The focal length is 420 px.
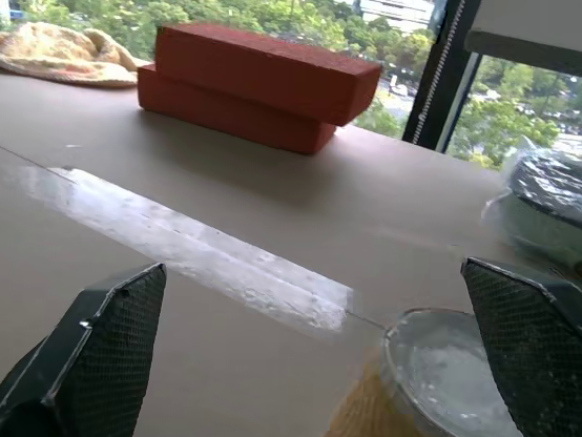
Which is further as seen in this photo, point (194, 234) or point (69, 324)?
point (194, 234)

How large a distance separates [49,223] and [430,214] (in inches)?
11.91

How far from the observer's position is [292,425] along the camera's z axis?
0.162 metres

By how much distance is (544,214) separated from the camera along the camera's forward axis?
31.8 cm

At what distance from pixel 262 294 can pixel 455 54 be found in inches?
22.71

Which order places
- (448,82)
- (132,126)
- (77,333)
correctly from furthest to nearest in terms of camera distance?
(448,82)
(132,126)
(77,333)

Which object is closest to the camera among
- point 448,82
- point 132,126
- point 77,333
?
point 77,333

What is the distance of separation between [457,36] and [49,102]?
0.571 m

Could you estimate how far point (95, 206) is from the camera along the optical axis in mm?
287

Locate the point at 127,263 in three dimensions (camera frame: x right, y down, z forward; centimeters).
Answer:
(-9.5, 2.6, 23.8)

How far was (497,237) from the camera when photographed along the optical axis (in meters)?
0.355

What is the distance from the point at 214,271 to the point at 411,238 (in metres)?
0.163

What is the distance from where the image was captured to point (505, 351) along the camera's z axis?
3.32 inches

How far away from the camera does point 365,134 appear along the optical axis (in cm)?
57.6

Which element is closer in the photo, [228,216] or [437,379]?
[437,379]

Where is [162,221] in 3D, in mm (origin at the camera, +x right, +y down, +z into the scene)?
(-90, 2, 287)

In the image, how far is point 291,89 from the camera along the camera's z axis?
1.349 feet

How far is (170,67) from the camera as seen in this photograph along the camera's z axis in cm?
45.6

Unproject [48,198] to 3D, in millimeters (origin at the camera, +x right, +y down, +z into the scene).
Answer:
(-171, -15, 285)

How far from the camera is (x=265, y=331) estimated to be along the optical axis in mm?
210

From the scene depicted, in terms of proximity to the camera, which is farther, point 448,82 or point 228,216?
point 448,82

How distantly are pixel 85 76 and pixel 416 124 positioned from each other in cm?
52.9

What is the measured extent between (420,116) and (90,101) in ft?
1.692
